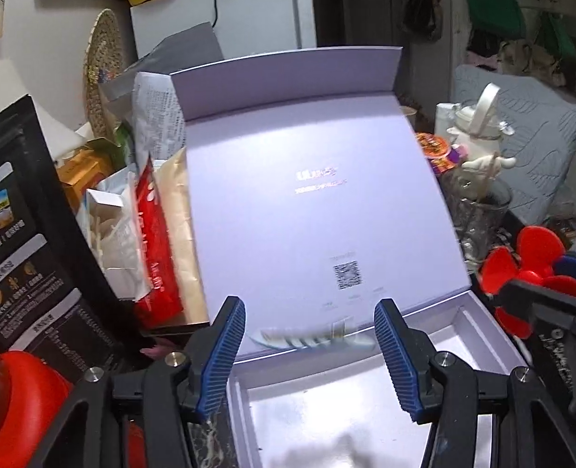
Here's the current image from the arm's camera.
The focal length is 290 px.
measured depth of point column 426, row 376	6.8 centimetres
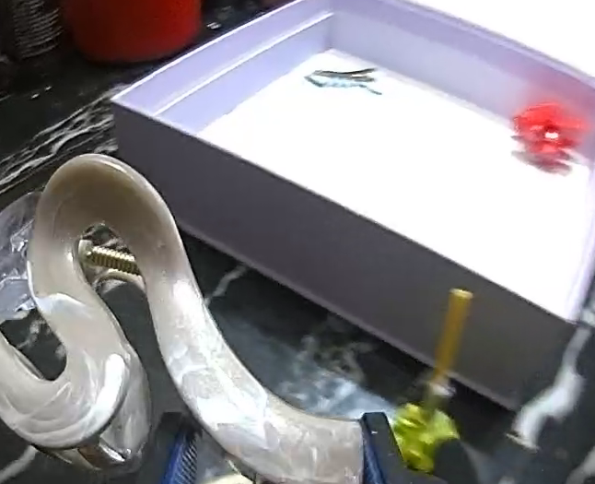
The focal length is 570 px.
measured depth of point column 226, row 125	33.6 centimetres
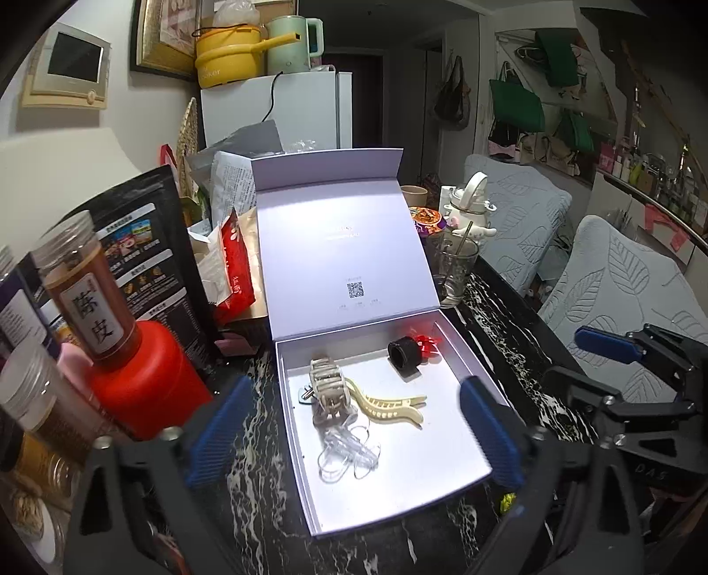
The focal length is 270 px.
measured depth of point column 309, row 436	27.2 centimetres
